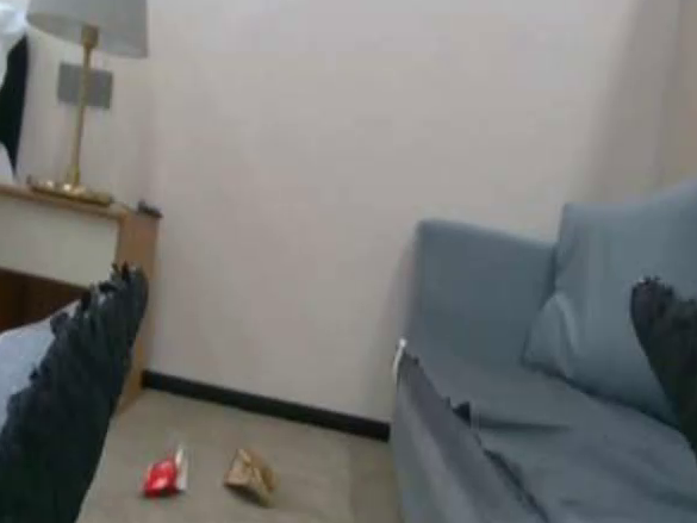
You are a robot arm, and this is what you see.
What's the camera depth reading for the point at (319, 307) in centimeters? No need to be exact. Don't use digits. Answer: One hundred ninety-five centimetres
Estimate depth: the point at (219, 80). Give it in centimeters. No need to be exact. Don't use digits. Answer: One hundred ninety-four centimetres
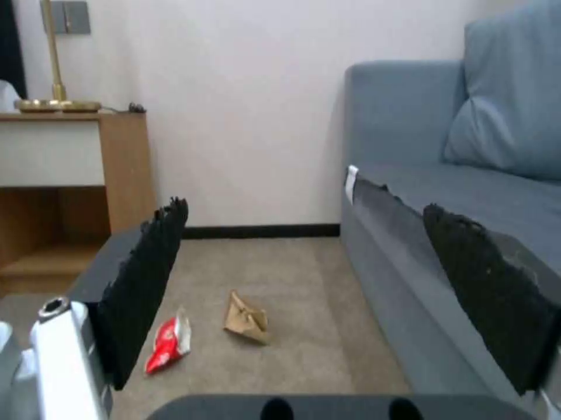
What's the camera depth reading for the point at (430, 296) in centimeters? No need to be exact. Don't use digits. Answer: Forty-nine centimetres
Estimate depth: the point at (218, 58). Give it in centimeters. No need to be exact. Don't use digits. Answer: One hundred twenty centimetres
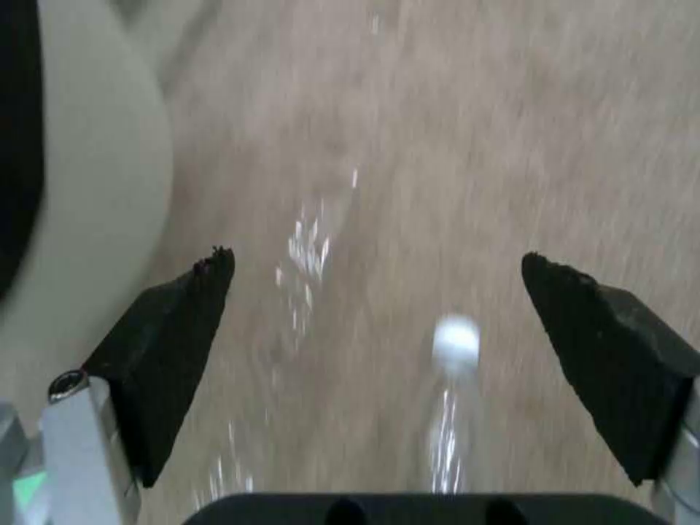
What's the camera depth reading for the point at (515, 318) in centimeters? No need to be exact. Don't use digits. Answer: Twenty-eight centimetres
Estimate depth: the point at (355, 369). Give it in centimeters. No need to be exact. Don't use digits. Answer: Thirty centimetres
